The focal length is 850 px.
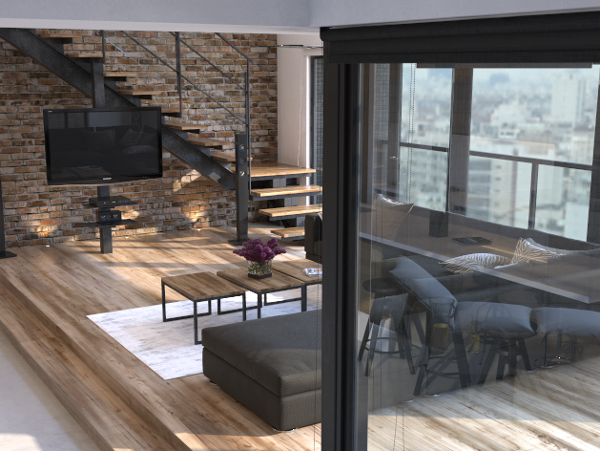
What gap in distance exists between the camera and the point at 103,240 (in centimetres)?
887

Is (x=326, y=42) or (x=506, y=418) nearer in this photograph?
(x=506, y=418)

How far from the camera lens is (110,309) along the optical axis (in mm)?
6862

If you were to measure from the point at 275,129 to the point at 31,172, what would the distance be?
304 centimetres

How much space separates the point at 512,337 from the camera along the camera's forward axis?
2.43 metres

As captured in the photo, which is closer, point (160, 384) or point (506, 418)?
point (506, 418)

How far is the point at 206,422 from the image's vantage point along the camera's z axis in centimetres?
464

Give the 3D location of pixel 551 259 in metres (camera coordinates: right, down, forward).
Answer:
(0.68, 0.09, 2.28)

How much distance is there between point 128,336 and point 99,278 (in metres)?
1.86

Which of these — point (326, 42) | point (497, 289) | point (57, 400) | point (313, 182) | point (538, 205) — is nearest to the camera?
point (538, 205)

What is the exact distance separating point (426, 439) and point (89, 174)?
639 cm

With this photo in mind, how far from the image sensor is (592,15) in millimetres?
1933

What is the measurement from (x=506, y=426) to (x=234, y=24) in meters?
1.52

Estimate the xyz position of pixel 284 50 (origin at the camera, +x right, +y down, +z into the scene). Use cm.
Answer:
(-18, -211, 1032)

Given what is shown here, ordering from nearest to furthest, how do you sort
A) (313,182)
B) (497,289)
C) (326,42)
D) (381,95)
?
(497,289), (381,95), (326,42), (313,182)

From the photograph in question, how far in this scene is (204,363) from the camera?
5221 mm

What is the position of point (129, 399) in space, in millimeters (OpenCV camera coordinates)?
(-1039, 1059, 5109)

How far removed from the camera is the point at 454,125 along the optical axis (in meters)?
2.56

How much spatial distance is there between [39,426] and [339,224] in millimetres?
2894

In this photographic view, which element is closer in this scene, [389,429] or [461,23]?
[461,23]

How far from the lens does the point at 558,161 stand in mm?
2229

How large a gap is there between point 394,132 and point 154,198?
7412mm

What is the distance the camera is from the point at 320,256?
25.5 ft
